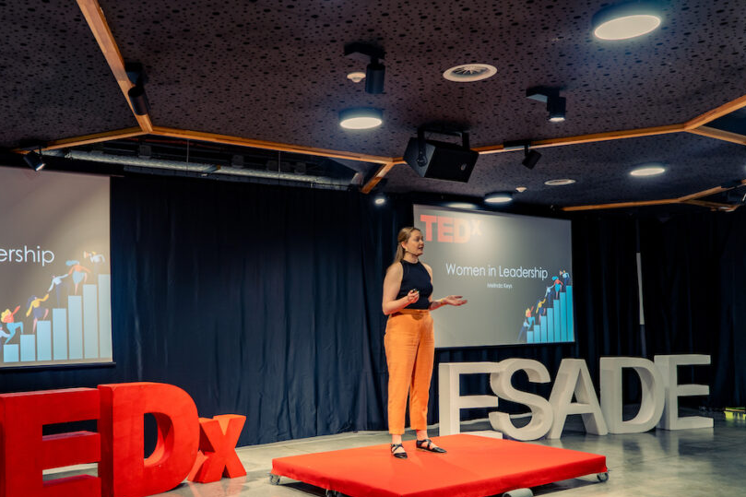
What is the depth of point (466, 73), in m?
3.72
